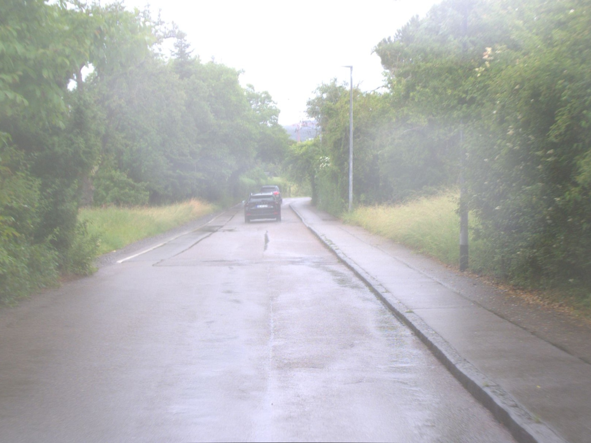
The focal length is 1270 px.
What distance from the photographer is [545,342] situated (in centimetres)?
1154

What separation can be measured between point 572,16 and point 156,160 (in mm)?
57480

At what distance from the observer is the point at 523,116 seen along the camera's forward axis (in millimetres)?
15199

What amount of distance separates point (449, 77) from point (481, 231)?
2.72 meters

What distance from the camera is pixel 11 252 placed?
15675mm

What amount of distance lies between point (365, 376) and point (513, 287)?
744cm

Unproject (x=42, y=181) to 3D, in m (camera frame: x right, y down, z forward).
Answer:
(-4.07, -0.65, 20.35)

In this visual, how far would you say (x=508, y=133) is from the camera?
569 inches

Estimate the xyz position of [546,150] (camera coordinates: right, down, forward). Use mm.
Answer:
(2840, -802, 14321)

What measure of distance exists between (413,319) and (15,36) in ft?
18.5

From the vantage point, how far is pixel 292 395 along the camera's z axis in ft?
31.8

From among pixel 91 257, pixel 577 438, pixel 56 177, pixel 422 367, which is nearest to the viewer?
pixel 577 438

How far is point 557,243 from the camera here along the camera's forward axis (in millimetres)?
15381

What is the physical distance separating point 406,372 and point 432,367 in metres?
0.30

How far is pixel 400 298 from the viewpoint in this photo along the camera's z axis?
54.9ft

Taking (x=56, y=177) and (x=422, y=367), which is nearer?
(x=422, y=367)

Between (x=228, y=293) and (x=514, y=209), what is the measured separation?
14.2ft

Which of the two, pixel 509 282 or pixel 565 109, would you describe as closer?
pixel 565 109

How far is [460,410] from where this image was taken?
8986 millimetres

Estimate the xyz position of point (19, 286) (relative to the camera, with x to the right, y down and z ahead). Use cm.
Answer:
(-347, 81, 1591)

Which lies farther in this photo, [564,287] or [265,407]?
[564,287]

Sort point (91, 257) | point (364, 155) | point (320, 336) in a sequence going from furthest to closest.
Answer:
point (364, 155) → point (91, 257) → point (320, 336)

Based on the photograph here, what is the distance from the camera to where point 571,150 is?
46.6 ft
